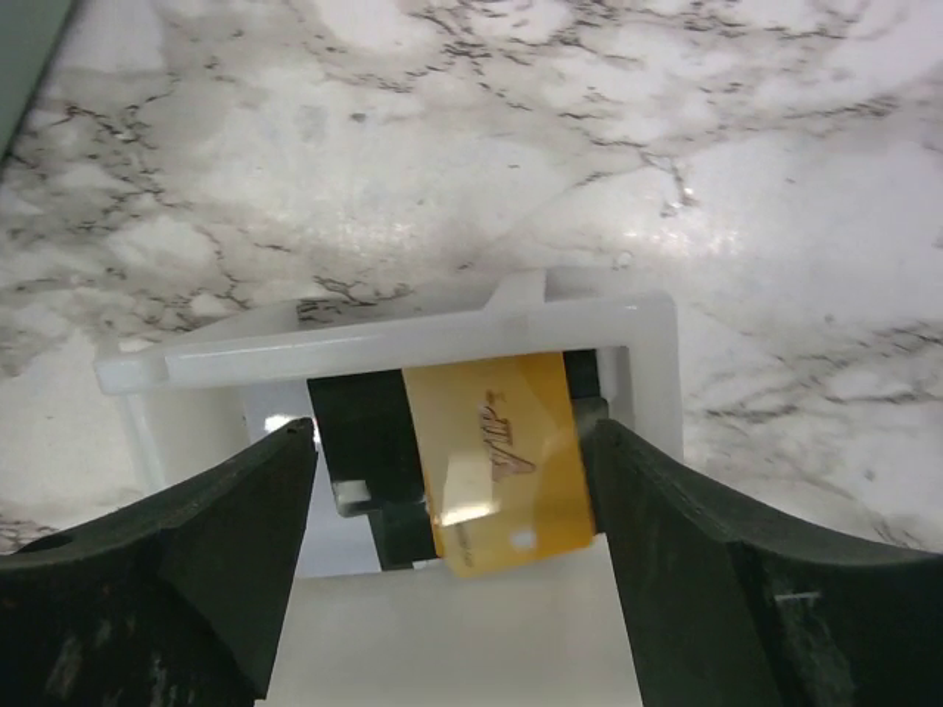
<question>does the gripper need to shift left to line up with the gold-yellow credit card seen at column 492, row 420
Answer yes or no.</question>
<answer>no</answer>
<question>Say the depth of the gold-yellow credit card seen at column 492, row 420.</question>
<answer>around 16.9 cm</answer>
